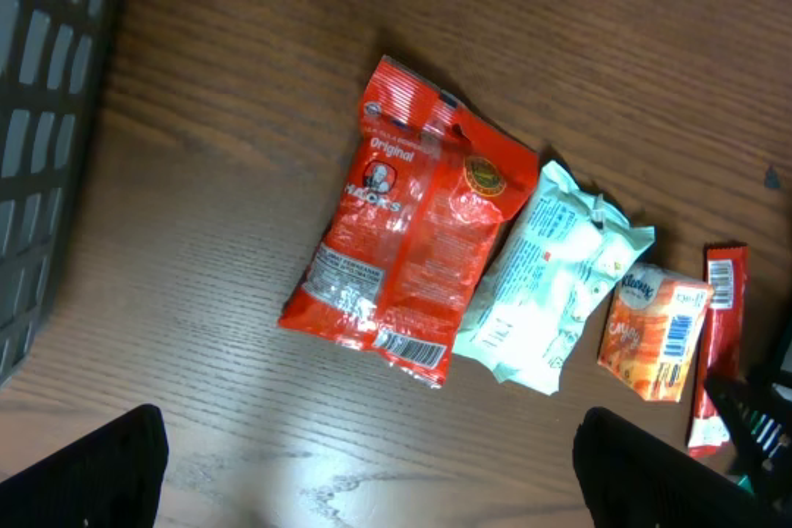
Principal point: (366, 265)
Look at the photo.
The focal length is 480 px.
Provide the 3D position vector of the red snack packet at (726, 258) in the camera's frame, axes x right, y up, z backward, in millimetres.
(242, 4, -317)
